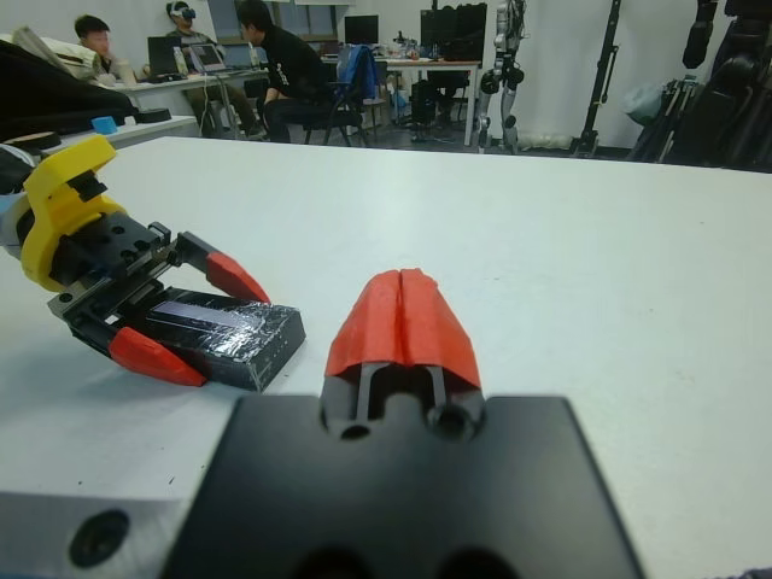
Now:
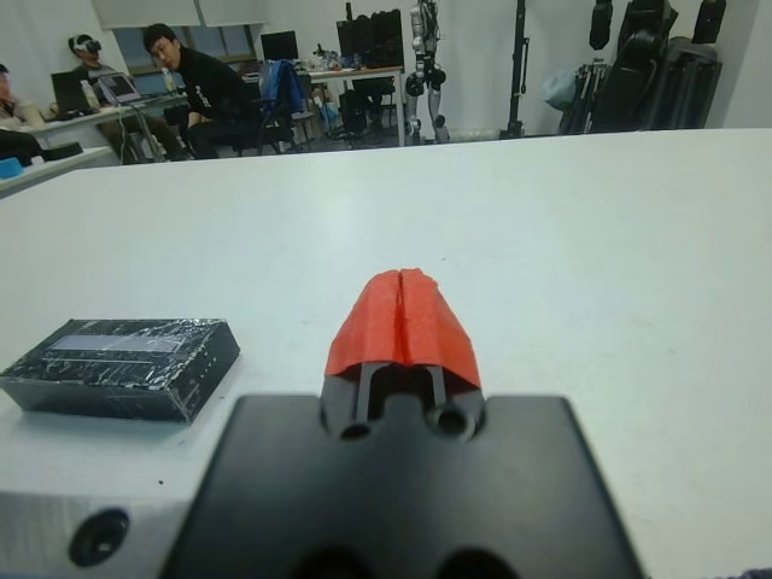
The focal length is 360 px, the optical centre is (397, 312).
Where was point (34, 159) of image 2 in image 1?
[127, 119]
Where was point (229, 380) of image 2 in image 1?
[294, 362]
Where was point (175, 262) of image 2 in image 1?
[252, 244]
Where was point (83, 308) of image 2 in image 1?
[174, 276]
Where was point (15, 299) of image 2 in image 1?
hidden
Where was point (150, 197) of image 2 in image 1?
[232, 175]
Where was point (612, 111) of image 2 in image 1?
[696, 135]
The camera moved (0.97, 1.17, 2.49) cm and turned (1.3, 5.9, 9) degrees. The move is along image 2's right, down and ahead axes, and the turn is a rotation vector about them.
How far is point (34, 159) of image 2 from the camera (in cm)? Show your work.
Match in image 1: (127, 119)
Lens distortion: too large to triangulate
Estimated depth ≈ 102.9 cm
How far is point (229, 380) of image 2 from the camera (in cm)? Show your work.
Match in image 1: (294, 362)
Lens distortion: small
With the camera's turn undone = (294, 362) rotated by (-1.3, -5.9, -9) degrees = (262, 391)
Shift in x = 262 − 229 = 33 px
Pixels from centre = 262 − 397 = -135 px
Depth = (focal length × move right − pixels from centre × move ahead) ÷ shift = (360 × 0.97 − (-135) × 2.49) ÷ 33 = (349.2 − (-336.15)) ÷ 33 = 685.35 ÷ 33 = 20.8 cm
